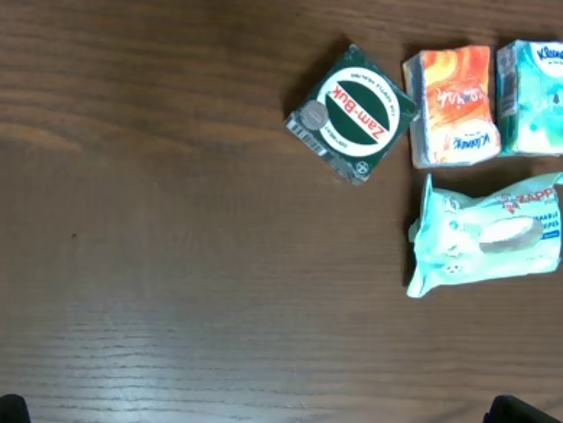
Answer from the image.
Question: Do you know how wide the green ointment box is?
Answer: 2.3 inches

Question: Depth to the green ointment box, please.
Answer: 11.6 inches

